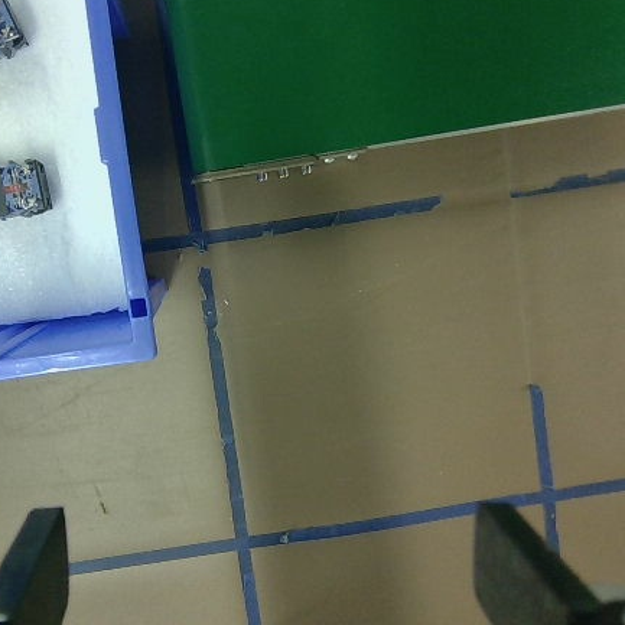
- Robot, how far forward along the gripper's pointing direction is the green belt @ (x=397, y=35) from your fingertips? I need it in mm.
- Roughly 283 millimetres.
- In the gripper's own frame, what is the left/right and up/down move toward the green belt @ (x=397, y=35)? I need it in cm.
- Right 10.4 centimetres, up 18.5 centimetres.
